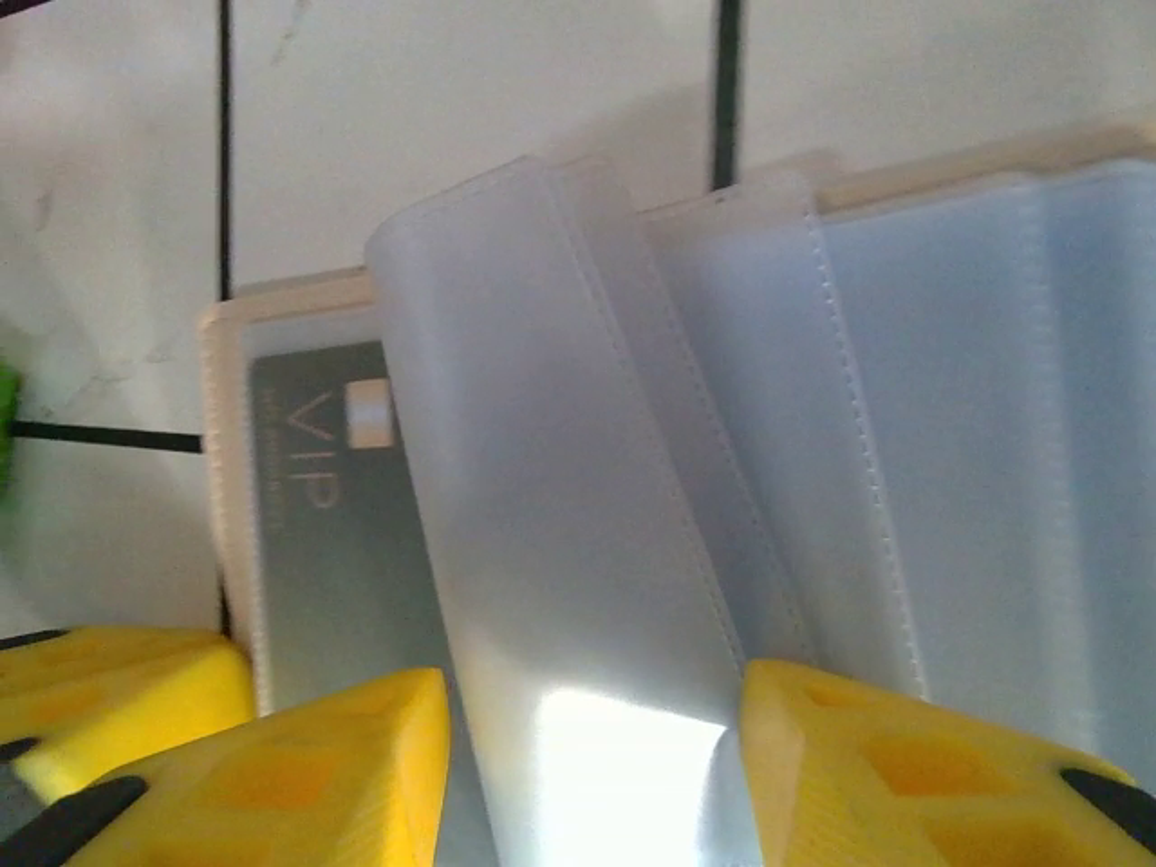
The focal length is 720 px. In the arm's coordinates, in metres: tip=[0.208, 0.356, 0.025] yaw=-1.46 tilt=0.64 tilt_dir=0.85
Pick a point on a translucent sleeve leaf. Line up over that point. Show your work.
Translucent sleeve leaf: pixel (542, 470)
Spot straight below the gripper: (602, 696)
Gap right in the image ≈ -0.008 m
Gap up in the image ≈ 0.030 m
Image right, in the arm's axes = (cos(yaw), sin(yaw)) = (cos(-1.46), sin(-1.46)) = (0.111, -0.994)
Image up, in the arm's axes = (-sin(yaw), cos(yaw)) = (0.994, 0.111)
Move = gap right × image right + gap up × image up = -0.008 × (0.111, -0.994) + 0.030 × (0.994, 0.111) = (0.029, 0.011) m
Target = tip + move = (0.208, 0.356) + (0.029, 0.011) = (0.237, 0.367) m
Distance to move = √(0.029² + 0.011²) = 0.031 m
Lined up already (within 0.02 m)? 0.031 ≥ 0.02, so no
